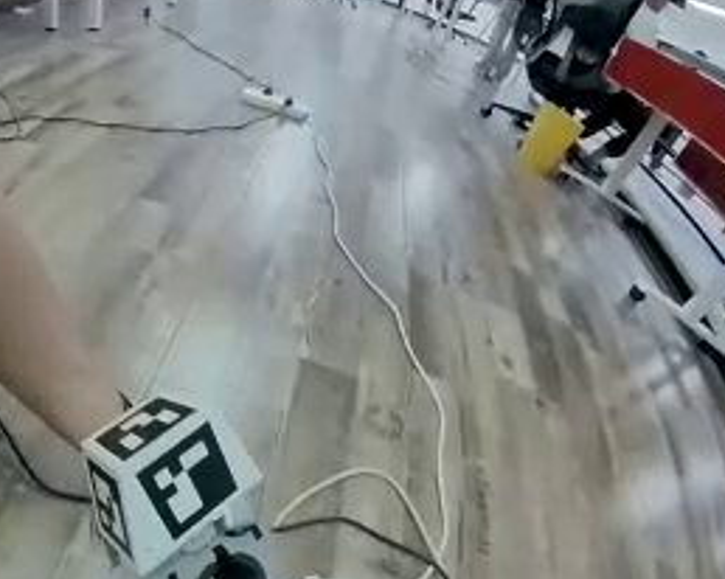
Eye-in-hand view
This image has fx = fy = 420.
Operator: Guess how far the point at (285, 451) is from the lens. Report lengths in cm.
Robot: 53.6 centimetres
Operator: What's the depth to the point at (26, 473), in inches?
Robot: 13.7 inches
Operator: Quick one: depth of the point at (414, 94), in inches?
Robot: 94.9 inches
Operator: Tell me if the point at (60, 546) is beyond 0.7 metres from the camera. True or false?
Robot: False
